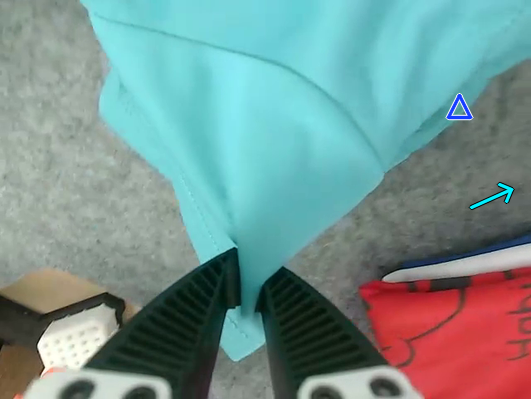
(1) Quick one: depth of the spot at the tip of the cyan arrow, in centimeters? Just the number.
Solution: 18.8
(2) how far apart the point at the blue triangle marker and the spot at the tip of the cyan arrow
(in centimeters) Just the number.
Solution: 5.5
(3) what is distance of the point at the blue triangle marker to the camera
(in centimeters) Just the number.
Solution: 16.9
